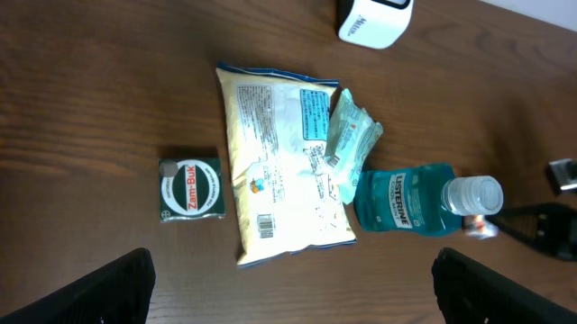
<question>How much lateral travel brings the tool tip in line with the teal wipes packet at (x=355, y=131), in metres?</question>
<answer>Right by 0.08 metres.</answer>
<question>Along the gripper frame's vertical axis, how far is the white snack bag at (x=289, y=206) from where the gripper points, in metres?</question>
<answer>Down by 0.10 metres.</answer>
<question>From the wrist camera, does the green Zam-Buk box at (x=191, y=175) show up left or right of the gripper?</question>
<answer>Left.</answer>
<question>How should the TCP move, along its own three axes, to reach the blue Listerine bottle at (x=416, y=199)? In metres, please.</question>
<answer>Right by 0.12 metres, then down by 0.09 metres, then forward by 0.17 metres.</answer>
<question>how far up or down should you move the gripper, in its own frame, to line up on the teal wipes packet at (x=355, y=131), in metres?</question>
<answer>Down by 0.05 metres.</answer>
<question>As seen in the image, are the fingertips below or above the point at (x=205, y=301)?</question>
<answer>Above.</answer>
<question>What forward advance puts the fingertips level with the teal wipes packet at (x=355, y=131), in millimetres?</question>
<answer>270 millimetres.</answer>
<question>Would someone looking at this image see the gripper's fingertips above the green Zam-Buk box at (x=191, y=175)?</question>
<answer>No.</answer>
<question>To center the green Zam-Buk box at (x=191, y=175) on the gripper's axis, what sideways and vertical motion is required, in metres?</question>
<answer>Left by 0.10 metres, then down by 0.07 metres.</answer>
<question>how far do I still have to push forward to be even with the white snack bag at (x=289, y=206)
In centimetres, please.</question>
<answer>18 centimetres.</answer>
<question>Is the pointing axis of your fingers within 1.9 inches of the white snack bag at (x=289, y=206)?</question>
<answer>No.</answer>
